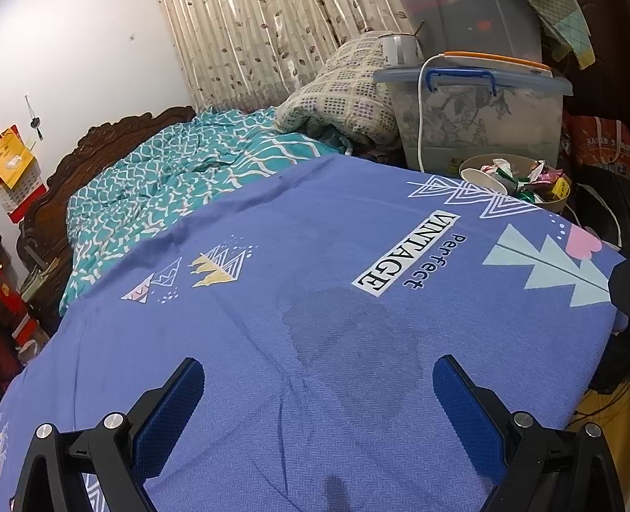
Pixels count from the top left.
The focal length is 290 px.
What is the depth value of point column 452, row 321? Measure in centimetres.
22 centimetres
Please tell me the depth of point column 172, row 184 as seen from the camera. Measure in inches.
42 inches
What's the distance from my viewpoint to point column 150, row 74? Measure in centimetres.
176 centimetres
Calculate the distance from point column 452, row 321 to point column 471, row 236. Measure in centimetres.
13 centimetres
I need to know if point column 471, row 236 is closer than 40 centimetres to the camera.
yes
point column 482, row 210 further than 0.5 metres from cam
no
